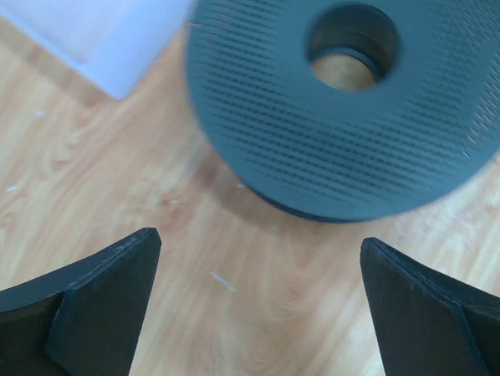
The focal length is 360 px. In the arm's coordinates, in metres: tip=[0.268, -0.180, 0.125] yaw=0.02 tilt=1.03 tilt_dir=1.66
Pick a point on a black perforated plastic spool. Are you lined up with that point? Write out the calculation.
Black perforated plastic spool: pixel (349, 157)
Going straight down, the gripper lands at: (278, 245)
Gap right in the image: about 0.043 m
Gap up in the image: about 0.048 m
Image right, in the arm's axes = (cos(yaw), sin(yaw)) = (cos(0.02), sin(0.02)) = (1.000, 0.020)
Image up, in the arm's axes = (-sin(yaw), cos(yaw)) = (-0.020, 1.000)
Move = gap right * image right + gap up * image up = 0.043 * (1.000, 0.020) + 0.048 * (-0.020, 1.000) = (0.042, 0.049) m
New position = tip + move = (0.268, -0.180) + (0.042, 0.049) = (0.310, -0.131) m
Length of the move = sqrt(0.042^2 + 0.049^2) = 0.065 m
Lined up (within 0.02 m)? 0.065 >= 0.02, so no
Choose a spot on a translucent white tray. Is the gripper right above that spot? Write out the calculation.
Translucent white tray: pixel (107, 29)
Going straight down, the gripper lands at: (278, 245)
Gap right in the image: about -0.142 m
Gap up in the image: about 0.173 m
Image right, in the arm's axes = (cos(yaw), sin(yaw)) = (cos(0.02), sin(0.02)) = (1.000, 0.020)
Image up, in the arm's axes = (-sin(yaw), cos(yaw)) = (-0.020, 1.000)
Move = gap right * image right + gap up * image up = -0.142 * (1.000, 0.020) + 0.173 * (-0.020, 1.000) = (-0.145, 0.170) m
New position = tip + move = (0.268, -0.180) + (-0.145, 0.170) = (0.123, -0.010) m
Length of the move = sqrt((-0.145)^2 + 0.170^2) = 0.223 m
Lined up (within 0.02 m)? 0.223 >= 0.02, so no
